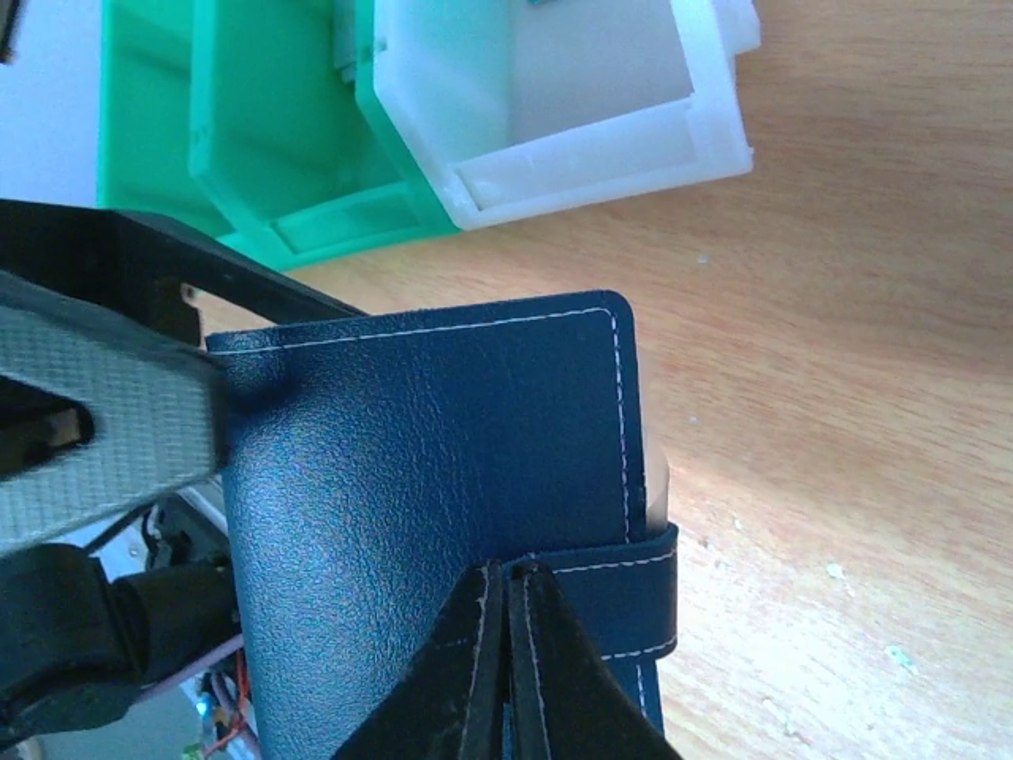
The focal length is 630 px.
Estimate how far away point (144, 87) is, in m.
0.383
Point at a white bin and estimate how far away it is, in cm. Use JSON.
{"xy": [532, 110], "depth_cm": 27.9}
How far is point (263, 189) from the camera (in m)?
0.310
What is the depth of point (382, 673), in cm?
10.2
